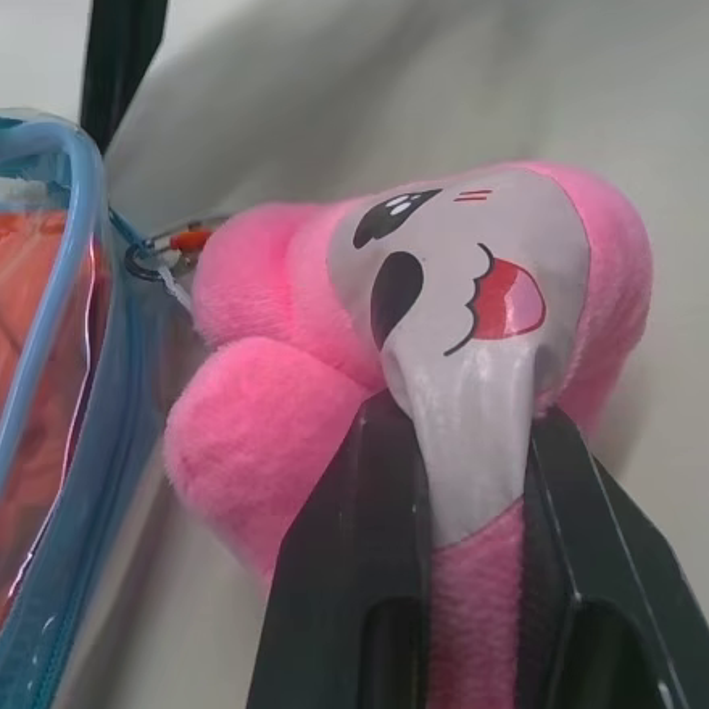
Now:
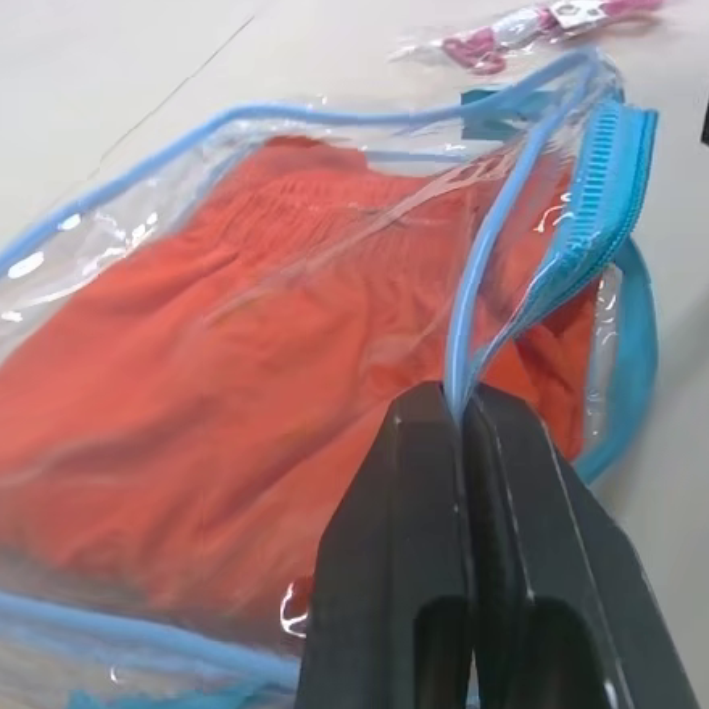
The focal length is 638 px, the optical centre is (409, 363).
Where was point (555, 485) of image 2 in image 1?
on the gripper
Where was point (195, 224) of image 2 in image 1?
out of view
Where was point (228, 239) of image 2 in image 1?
out of view
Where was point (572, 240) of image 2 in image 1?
moved
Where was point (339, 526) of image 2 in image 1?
on the gripper
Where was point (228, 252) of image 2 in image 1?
out of view
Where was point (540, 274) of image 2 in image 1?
moved
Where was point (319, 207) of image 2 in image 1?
out of view
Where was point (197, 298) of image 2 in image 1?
out of view
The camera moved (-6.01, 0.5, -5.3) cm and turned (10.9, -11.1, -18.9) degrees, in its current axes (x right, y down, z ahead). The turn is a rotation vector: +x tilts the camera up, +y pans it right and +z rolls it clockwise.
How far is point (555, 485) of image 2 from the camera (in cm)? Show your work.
Match in image 1: it moves with the camera, so can't triangulate
Depth by eye ≈ 6.8 cm
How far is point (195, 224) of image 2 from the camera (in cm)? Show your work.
Match in image 1: out of view, so can't triangulate
Depth by eye ≈ 22.6 cm
